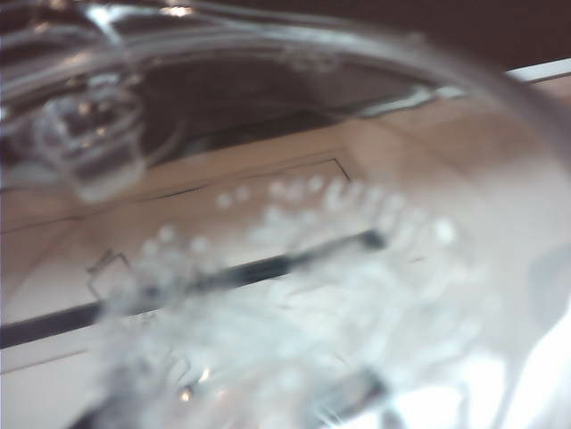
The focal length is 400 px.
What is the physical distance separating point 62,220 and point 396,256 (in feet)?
0.696

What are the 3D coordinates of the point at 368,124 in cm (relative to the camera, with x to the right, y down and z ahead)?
(6.2, -7.5, 33.4)

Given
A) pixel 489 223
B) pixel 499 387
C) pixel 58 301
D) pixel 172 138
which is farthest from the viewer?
pixel 172 138

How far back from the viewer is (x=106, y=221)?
0.859ft

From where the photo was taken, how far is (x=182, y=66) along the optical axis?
0.266 meters

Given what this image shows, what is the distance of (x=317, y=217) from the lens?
0.252 m

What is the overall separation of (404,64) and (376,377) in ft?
0.776

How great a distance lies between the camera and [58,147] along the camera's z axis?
0.282m

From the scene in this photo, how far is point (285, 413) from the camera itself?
0.164m

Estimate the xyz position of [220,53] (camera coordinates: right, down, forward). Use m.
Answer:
(-0.047, -0.106, 0.267)

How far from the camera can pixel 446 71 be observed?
0.328 m

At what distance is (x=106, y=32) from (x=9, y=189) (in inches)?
5.58

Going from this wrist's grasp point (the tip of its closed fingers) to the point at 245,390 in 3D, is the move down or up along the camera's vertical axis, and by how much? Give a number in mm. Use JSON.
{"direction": "down", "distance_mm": 36}

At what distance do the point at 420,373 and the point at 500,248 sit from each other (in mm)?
92

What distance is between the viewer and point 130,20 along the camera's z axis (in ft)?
0.787

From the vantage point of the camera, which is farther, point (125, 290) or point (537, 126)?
point (537, 126)

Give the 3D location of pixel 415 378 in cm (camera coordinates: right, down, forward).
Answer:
(5.1, 6.9, 17.2)

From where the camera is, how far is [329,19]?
0.272m

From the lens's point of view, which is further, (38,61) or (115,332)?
(38,61)

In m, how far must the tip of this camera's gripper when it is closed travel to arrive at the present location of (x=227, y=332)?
0.103

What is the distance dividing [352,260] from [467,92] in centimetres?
22.7

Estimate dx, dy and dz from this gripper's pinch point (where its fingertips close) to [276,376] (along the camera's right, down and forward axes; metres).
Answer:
(0.002, 0.032, 0.081)

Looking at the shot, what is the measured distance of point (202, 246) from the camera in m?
0.239

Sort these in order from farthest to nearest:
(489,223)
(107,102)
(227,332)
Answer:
(107,102) > (489,223) > (227,332)

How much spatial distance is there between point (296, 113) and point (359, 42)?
6.7cm

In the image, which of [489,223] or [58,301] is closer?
[58,301]

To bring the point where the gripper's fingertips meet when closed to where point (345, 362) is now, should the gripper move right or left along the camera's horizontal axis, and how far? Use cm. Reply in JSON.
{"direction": "right", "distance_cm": 3.2}
